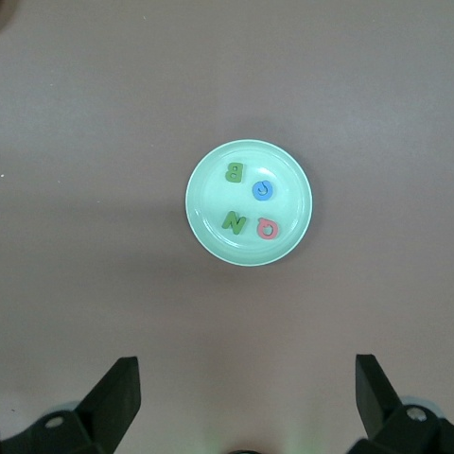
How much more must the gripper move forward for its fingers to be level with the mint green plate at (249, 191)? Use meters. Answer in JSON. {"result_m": 0.44}
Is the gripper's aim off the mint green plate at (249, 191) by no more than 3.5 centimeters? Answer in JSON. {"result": false}
